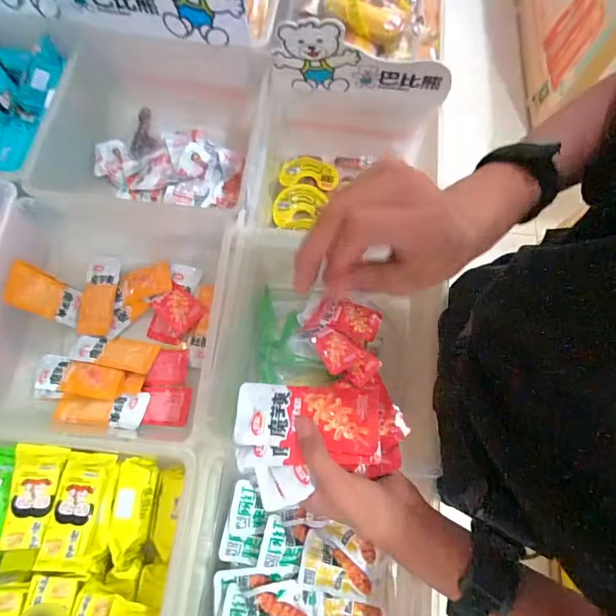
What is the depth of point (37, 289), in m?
0.561
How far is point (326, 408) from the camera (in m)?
0.357
